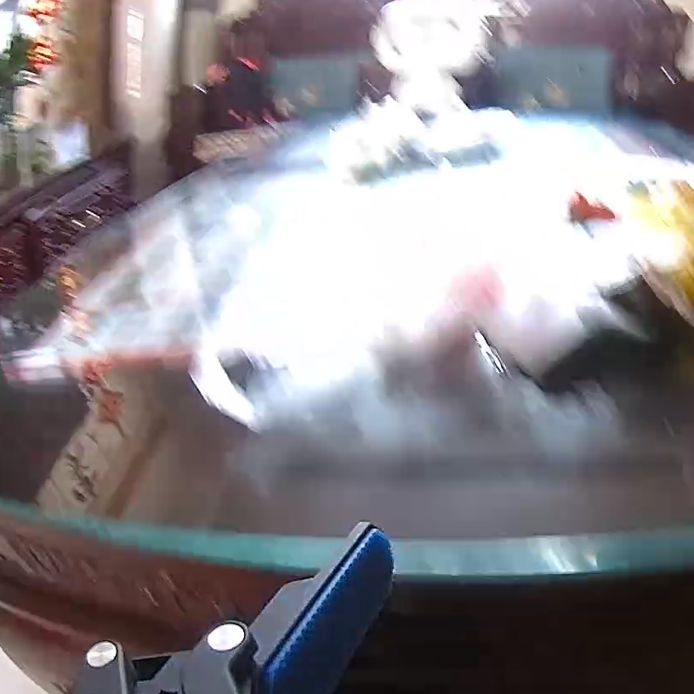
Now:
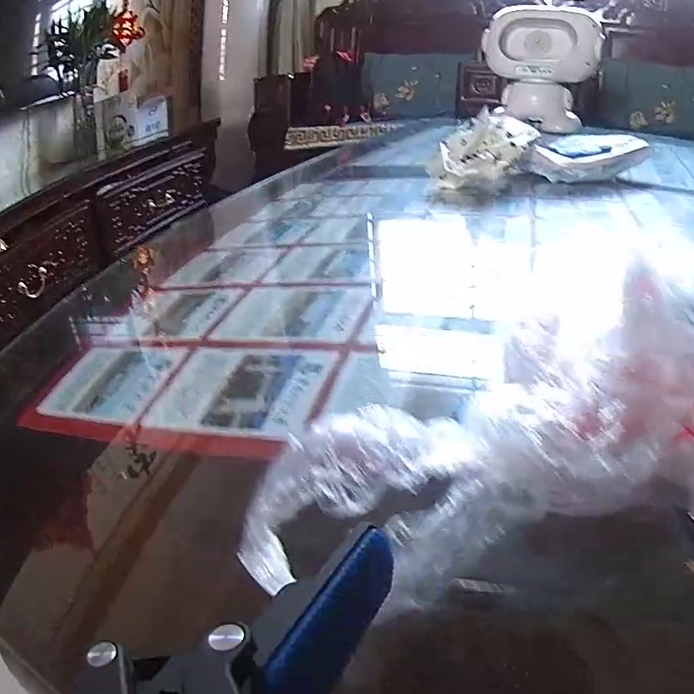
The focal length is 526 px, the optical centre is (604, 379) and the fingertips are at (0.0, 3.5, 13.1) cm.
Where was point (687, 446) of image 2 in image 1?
[487, 309]
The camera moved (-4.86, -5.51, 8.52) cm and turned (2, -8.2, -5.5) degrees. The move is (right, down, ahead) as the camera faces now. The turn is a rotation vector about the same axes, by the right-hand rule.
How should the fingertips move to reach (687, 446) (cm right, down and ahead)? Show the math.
Match in image 1: (487, 309)
Lens distortion: small
With the camera's turn undone = (487, 309) rotated by (-2, 8.2, 5.5) degrees = (570, 322)
Disparity in y = 322 - 446 = -124 px
Pixels from centre = 322 - 379 = -57 px
Depth = (focal length * move down - pixels from centre * move ahead) / disparity = (526 * (-5.51) - (-57) * 8.52) / (-124) = (-2898.26 - (-485.64)) / (-124) = -2412.62 / (-124) = 19.5 cm
Right of the camera = (x - centre x) * depth / focal length = (687 - 604) * 19.5 / 526 = 3.1 cm
Down from the camera = (y - centre y) * depth / focal length = (446 - 379) * 19.5 / 526 = 2.5 cm
Offset = (right, down, depth) - fingertips = (3.1, 2.5, 19.5) - (0.0, 3.5, 13.1) = (3.1, -1.0, 6.4) cm
Between the fingers? no
